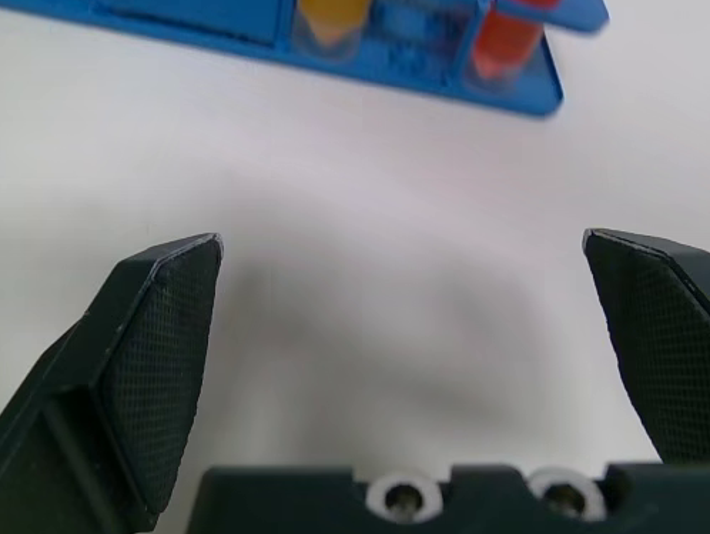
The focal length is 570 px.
Does the surface at [275, 13] lie beyond 9 cm of the camera? Yes.
The surface at [448, 381]: more than 6.6 cm from the lens or not? Yes.
the depth at the surface at [344, 256], in cm? Just the number. 16.5
Need depth of the surface at [672, 277] from the camera. I need it in cm. Just the number. 7.6
How far back from the lens is the surface at [506, 127], in cm? Just the number. 22.1
What depth would a depth sensor at the camera report for the surface at [287, 216], in cm? Just the number. 16.9
Depth of the surface at [127, 513] from the viewer, in cm? Just the number. 7.0
